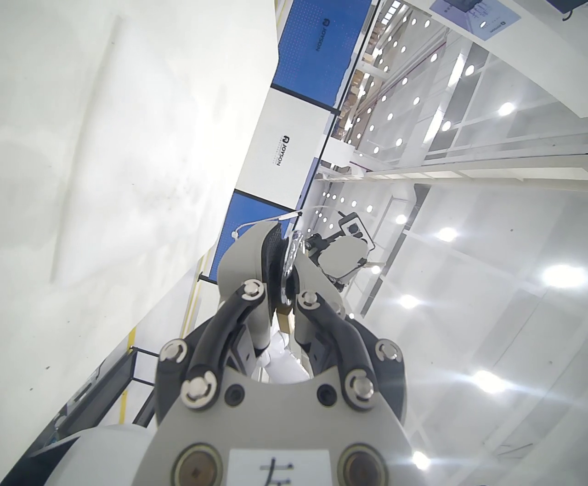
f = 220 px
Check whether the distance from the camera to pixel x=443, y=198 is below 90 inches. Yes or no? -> No
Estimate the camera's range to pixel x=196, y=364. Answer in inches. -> About 2.5 inches
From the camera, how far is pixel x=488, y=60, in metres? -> About 3.168 metres
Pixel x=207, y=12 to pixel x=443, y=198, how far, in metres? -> About 4.675 metres
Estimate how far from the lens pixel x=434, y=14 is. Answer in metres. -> About 2.270 metres
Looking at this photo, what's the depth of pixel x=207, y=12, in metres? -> About 0.206 metres
